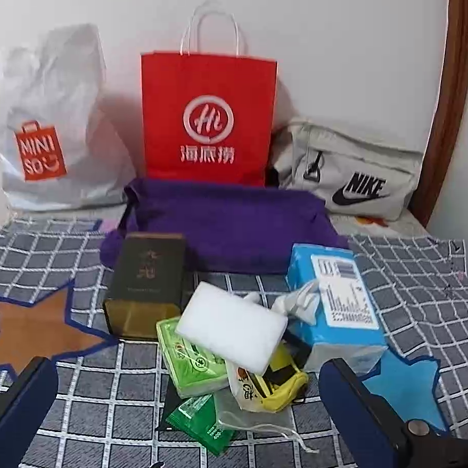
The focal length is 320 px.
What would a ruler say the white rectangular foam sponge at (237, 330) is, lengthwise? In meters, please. It's 0.08 meters long.
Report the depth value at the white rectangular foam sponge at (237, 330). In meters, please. The white rectangular foam sponge at (237, 330) sits about 0.24 meters away.
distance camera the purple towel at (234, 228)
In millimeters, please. Depth: 506 millimeters.
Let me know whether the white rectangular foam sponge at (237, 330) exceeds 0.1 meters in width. No
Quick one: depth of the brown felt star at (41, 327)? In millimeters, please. About 338 millimeters from the camera.
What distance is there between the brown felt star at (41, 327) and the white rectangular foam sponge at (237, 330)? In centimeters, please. About 23 centimeters, straight-line.
